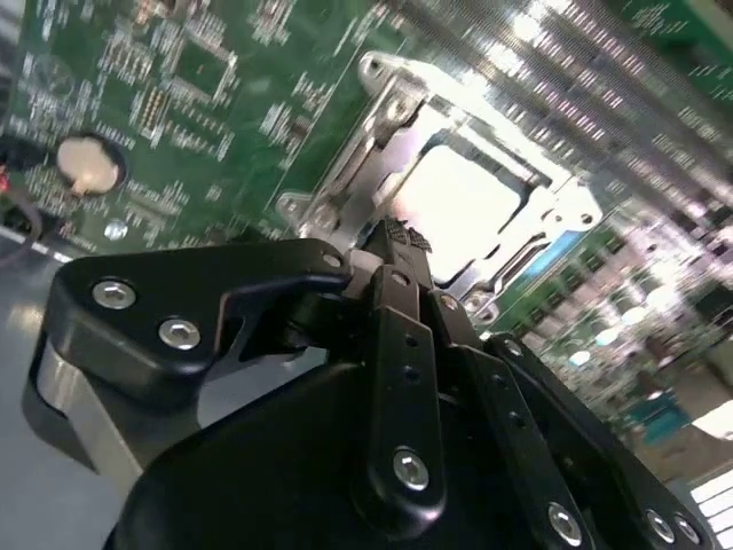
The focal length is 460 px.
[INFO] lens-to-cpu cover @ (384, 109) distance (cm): 14.3
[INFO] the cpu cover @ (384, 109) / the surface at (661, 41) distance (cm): 7.9
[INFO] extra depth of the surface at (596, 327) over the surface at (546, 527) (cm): 13.0
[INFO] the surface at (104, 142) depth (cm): 15.3
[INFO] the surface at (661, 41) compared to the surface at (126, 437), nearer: surface at (126, 437)
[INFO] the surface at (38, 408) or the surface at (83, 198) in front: surface at (38, 408)
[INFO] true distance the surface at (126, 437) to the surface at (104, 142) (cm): 12.5
